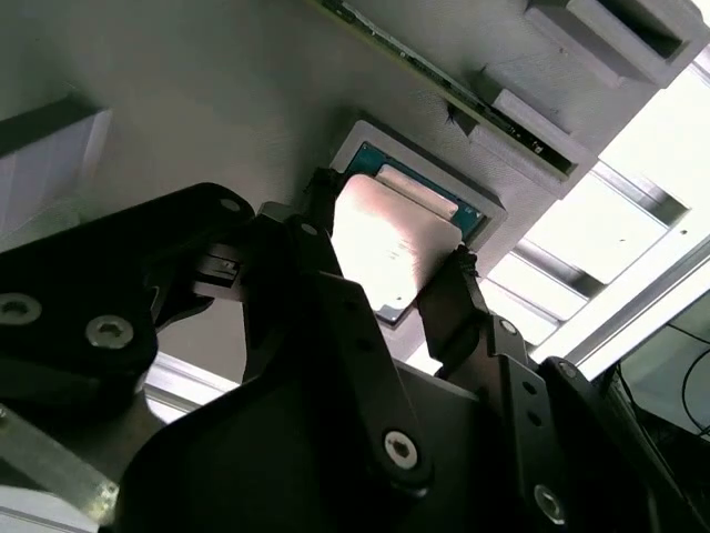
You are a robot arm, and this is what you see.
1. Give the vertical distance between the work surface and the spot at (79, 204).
approximately 0 mm
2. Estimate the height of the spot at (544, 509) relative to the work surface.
approximately 106 mm
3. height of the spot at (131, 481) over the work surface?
approximately 112 mm
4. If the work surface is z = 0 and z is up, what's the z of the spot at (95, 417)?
approximately 103 mm
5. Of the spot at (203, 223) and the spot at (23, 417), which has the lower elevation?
the spot at (203, 223)
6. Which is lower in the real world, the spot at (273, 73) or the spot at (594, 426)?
the spot at (273, 73)
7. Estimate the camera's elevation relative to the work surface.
approximately 142 mm
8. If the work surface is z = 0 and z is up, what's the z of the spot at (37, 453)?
approximately 109 mm
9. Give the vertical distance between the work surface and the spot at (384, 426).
approximately 100 mm
